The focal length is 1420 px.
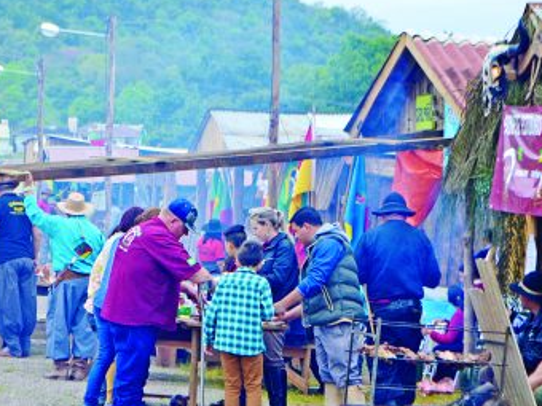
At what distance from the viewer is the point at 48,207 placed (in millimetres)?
27683

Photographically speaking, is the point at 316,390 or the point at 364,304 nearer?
the point at 364,304

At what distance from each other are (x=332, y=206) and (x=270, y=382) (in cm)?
1181

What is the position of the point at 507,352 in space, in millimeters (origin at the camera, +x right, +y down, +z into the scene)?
(1680, 1065, 10154)

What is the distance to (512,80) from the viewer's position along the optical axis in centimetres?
1350

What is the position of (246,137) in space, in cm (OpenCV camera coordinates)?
(-63, -167, 3632)

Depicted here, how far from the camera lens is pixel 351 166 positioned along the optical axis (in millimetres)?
21243

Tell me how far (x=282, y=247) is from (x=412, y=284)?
1208mm

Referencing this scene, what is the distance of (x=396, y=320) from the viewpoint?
458 inches

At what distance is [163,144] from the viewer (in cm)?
7070

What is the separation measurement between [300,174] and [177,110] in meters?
56.4

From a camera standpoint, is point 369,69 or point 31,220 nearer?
point 31,220

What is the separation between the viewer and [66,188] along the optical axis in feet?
169

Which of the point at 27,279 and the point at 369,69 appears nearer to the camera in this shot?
the point at 27,279

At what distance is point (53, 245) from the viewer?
14.4 meters

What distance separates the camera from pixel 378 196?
72.1 ft

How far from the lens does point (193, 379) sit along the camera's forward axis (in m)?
11.8

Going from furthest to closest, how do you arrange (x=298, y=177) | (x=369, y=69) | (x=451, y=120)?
(x=369, y=69) → (x=298, y=177) → (x=451, y=120)

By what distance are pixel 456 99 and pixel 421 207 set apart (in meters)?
1.45

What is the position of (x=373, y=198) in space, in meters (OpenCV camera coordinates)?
(1.58, -0.07, 21.95)

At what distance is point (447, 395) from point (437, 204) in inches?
168

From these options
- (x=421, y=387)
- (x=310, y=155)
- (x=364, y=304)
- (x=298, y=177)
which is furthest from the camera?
(x=298, y=177)

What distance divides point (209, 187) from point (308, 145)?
71.0 feet
